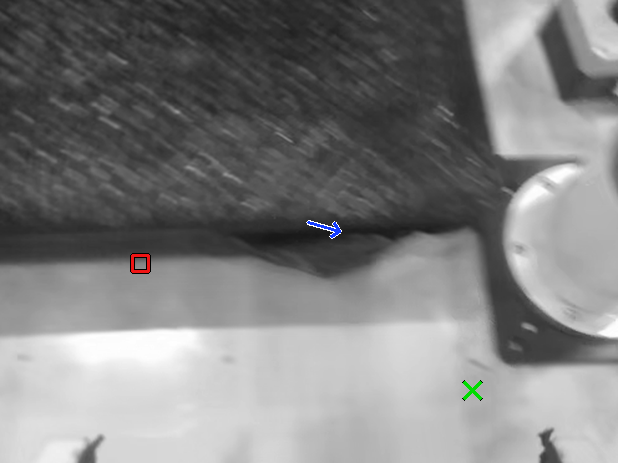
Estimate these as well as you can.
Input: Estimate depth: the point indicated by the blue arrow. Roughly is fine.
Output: Approx. 418 millimeters.
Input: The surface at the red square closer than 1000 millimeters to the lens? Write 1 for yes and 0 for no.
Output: 1
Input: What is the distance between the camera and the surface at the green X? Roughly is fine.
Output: Approx. 459 millimeters.
